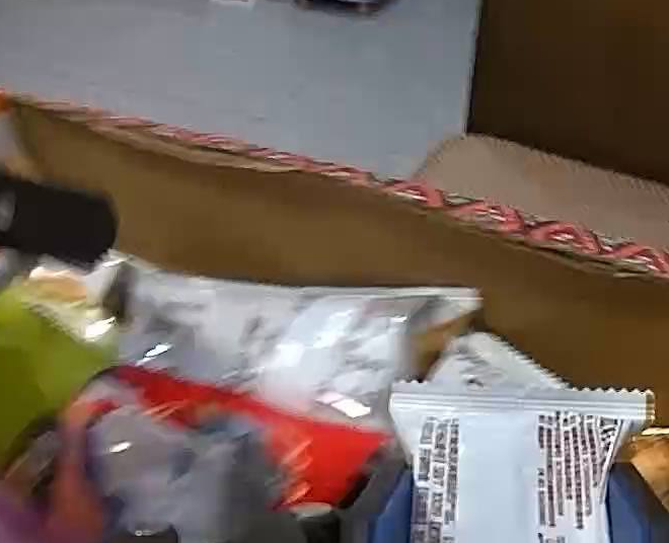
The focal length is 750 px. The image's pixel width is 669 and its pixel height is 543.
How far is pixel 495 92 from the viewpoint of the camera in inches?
34.84

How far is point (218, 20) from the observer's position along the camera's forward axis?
248.1 centimetres

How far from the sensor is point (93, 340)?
245 mm

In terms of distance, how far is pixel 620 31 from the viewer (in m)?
0.774

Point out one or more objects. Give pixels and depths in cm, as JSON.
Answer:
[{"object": "white snack packet", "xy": [524, 536], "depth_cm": 12.7}]

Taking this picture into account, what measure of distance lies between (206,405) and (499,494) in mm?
89

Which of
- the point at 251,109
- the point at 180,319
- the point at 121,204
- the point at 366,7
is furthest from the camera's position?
the point at 366,7

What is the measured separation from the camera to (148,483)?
174 mm

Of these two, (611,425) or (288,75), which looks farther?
(288,75)

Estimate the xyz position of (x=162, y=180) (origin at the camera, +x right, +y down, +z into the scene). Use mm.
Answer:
(-63, -33, 270)

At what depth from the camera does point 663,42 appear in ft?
2.475

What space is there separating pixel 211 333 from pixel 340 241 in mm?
53

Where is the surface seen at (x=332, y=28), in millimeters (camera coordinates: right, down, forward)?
(-28, -789, 2390)

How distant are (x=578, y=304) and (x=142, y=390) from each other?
0.415 feet

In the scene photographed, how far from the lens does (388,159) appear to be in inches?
70.31

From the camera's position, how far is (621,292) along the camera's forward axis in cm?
20.2

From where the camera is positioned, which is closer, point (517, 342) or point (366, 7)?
point (517, 342)

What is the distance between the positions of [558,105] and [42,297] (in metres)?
0.725
